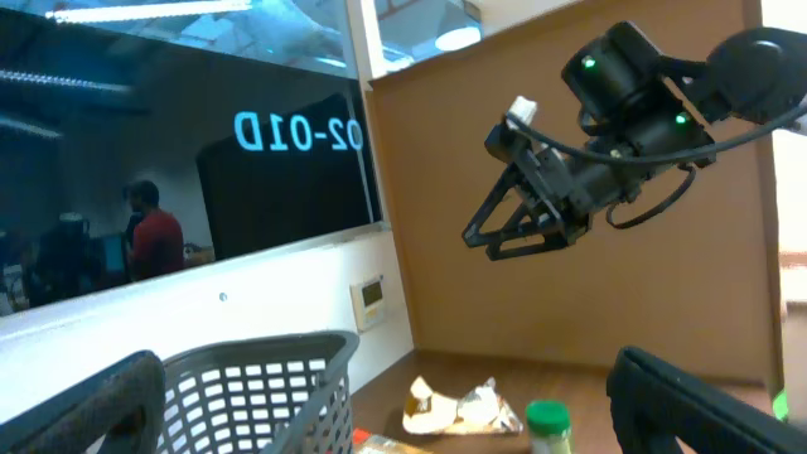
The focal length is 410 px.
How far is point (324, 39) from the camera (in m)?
1.132
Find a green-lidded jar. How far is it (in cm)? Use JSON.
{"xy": [546, 423], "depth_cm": 62.7}
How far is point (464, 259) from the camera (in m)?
1.120
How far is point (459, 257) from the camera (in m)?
1.127
